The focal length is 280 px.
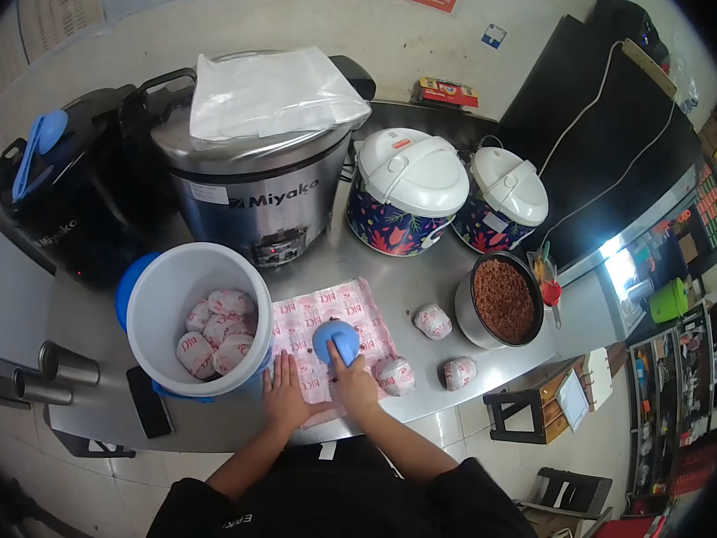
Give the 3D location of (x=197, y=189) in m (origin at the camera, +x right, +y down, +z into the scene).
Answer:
(-0.231, -0.115, 0.337)

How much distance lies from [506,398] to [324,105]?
1.57 meters

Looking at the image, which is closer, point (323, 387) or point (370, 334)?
point (323, 387)

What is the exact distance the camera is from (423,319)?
23.57 inches

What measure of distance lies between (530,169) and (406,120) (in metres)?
0.43

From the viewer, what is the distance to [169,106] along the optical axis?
295 millimetres

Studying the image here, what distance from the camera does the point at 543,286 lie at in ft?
2.10

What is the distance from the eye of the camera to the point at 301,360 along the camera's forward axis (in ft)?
1.76

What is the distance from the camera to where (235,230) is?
0.47 m

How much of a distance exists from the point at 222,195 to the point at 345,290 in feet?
1.16

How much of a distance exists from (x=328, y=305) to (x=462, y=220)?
0.42m

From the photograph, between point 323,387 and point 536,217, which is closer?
point 323,387

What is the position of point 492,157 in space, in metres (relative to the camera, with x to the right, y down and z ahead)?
(0.353, -0.287, 0.613)

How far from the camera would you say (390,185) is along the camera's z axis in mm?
493

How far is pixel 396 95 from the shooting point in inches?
26.07

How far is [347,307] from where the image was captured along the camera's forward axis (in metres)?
0.61

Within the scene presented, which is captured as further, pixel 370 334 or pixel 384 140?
pixel 370 334

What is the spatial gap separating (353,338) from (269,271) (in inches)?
9.75

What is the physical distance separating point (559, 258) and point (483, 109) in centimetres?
54.3

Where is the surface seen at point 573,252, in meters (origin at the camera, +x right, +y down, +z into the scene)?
(0.692, -0.048, 0.681)

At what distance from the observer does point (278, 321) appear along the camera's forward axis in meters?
0.56
